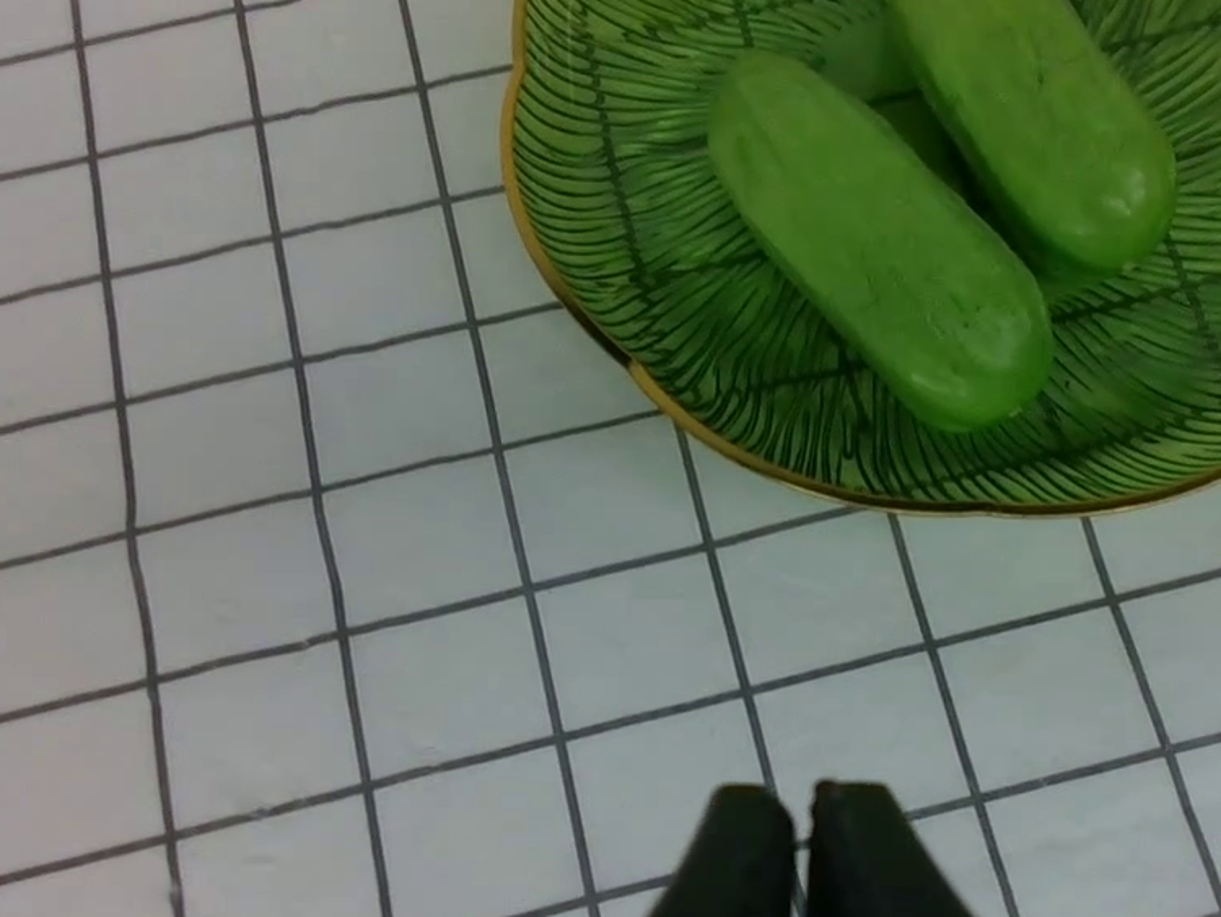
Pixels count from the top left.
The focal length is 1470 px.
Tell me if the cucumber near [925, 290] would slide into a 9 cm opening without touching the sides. yes
